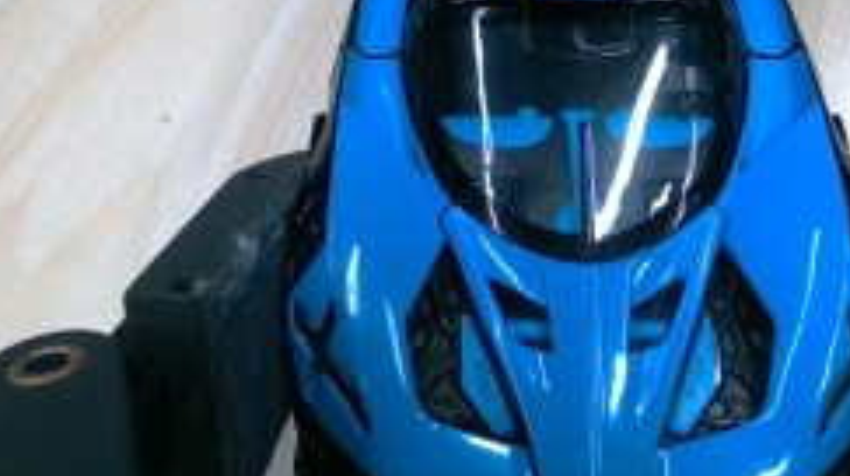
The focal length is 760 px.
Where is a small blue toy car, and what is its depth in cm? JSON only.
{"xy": [592, 316], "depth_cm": 6.8}
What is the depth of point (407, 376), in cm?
6.8
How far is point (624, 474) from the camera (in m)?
0.063
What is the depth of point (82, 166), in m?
0.140
